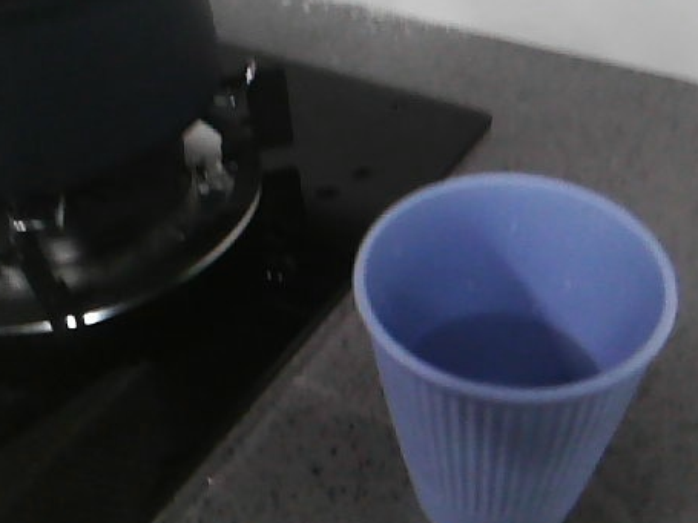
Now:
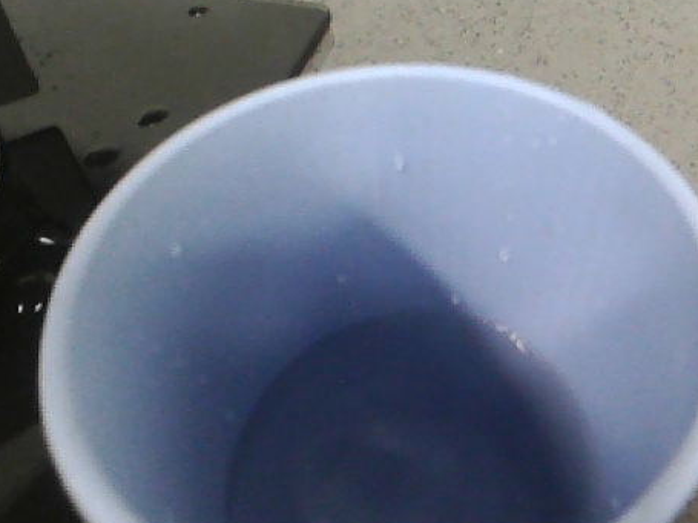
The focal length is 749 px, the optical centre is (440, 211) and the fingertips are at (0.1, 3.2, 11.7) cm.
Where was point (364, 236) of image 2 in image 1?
[490, 264]
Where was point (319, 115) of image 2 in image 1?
[479, 199]
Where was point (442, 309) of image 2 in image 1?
[527, 312]
